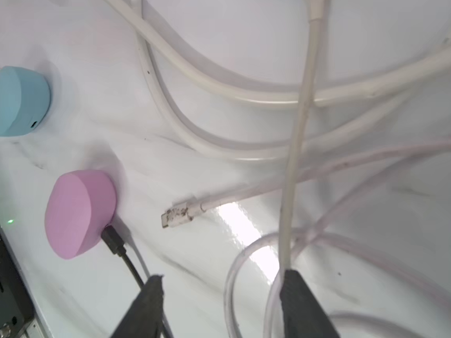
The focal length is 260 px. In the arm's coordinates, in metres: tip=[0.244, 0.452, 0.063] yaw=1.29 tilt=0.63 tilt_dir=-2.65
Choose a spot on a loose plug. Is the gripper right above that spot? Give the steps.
Loose plug: at (178, 213)
Spot straight below the gripper: (255, 247)
Gap right in the image ≈ -0.046 m
Gap up in the image ≈ 0.011 m
Image right, in the arm's axes = (cos(yaw), sin(yaw)) = (cos(1.29), sin(1.29)) = (0.277, 0.961)
Image up, in the arm's axes = (-sin(yaw), cos(yaw)) = (-0.961, 0.277)
Move = gap right * image right + gap up * image up = -0.046 * (0.277, 0.961) + 0.011 * (-0.961, 0.277) = (-0.023, -0.041) m
Target = tip + move = (0.244, 0.452) + (-0.023, -0.041) = (0.221, 0.411) m
Length of the move = sqrt((-0.023)^2 + (-0.041)^2) = 0.047 m
Lined up (within 0.02 m)? 0.047 >= 0.02, so no
